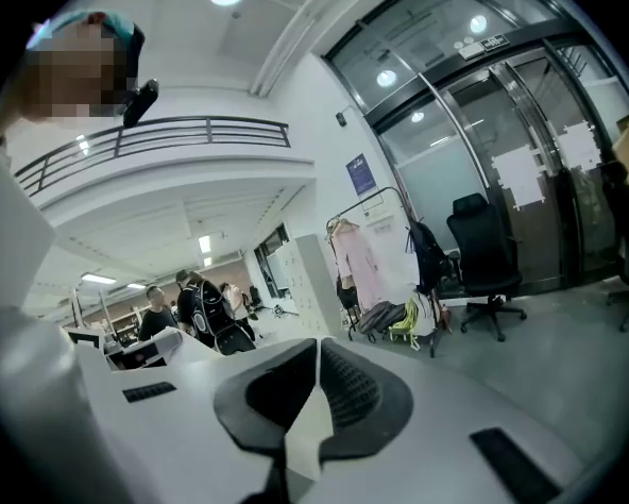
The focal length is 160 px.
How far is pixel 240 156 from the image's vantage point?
175.7 centimetres

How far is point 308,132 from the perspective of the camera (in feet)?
7.650

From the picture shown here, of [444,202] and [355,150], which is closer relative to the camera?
[444,202]

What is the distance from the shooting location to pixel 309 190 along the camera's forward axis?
8.821 ft

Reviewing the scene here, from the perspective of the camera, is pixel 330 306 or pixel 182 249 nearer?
pixel 330 306

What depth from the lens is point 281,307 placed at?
4.890 m

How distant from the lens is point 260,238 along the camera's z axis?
4.581m

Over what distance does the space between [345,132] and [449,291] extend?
2.538 m

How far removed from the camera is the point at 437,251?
1.102 m

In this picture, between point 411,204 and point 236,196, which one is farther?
point 236,196

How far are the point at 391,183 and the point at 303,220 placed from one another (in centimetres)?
176.5

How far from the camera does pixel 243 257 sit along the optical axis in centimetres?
506.5

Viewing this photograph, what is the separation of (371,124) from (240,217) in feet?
10.467

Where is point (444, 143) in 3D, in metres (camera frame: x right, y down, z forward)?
(1.451, -1.255, 1.310)

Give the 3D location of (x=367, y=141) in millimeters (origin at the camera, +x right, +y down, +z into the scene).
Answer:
(622, -1334, 1682)

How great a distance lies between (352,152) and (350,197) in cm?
58.9

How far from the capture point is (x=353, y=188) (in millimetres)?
2030

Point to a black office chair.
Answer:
(482,265)

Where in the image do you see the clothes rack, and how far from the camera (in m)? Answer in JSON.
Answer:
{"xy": [370, 231], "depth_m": 2.031}
